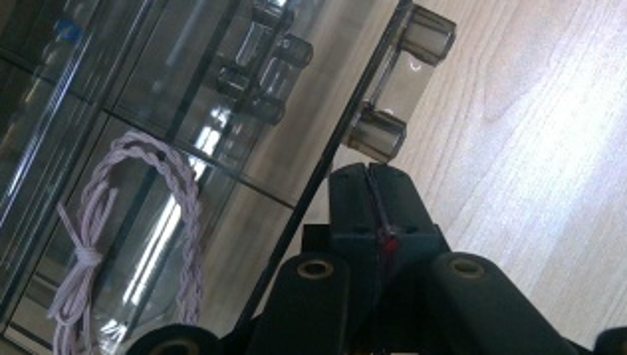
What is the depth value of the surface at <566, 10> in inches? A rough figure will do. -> 7 in
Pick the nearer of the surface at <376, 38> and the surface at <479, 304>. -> the surface at <479, 304>
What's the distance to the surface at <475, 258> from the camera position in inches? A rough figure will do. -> 3 in
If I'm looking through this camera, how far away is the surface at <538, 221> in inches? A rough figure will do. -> 7 in
